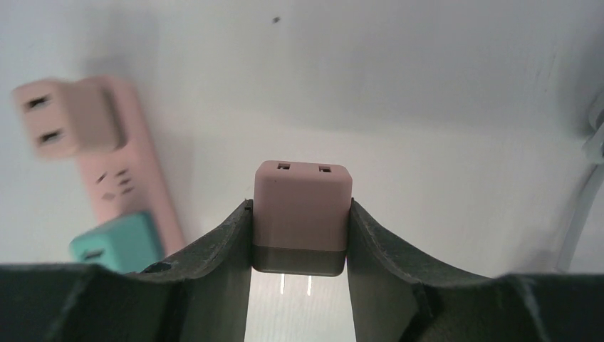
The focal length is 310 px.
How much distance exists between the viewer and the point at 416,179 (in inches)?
8.80

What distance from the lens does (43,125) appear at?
0.158 metres

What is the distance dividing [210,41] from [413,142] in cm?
16.1

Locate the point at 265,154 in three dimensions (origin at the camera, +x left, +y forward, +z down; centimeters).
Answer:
(2.9, 22.7, -1.2)

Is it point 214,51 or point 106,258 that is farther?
point 214,51

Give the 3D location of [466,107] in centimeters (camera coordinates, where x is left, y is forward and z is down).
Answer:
(-11.3, 21.3, -4.5)

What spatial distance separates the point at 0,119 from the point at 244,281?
259mm

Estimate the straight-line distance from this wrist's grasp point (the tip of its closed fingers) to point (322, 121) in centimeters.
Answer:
8.9

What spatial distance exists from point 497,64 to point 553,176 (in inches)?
3.54

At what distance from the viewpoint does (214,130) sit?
0.742ft

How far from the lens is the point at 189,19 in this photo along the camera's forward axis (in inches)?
8.43

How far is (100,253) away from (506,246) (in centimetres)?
27.1

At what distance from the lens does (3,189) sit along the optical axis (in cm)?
24.4

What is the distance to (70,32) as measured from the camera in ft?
0.723

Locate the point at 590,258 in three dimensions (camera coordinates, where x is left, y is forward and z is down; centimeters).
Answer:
(-20.9, 22.3, 6.4)

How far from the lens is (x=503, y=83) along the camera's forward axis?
0.209 metres

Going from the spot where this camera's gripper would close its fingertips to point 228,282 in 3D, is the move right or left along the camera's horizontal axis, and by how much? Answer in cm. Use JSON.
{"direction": "left", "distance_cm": 1.9}

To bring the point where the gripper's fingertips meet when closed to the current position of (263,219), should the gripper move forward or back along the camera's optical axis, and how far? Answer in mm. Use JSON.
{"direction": "back", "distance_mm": 25}

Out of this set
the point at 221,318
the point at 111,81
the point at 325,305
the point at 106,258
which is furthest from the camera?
the point at 325,305

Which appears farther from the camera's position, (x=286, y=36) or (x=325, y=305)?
(x=325, y=305)

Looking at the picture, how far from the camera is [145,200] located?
0.210 m

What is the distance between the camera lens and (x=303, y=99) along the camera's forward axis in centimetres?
21.9

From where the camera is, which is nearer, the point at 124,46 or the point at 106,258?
the point at 106,258

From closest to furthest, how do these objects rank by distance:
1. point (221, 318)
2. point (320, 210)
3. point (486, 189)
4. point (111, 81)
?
point (221, 318) < point (320, 210) < point (111, 81) < point (486, 189)

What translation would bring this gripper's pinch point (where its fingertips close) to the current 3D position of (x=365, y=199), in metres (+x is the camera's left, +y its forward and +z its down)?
(-0.047, 0.079, 0.004)

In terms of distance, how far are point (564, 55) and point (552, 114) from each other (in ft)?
0.128

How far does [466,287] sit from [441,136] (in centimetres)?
19.5
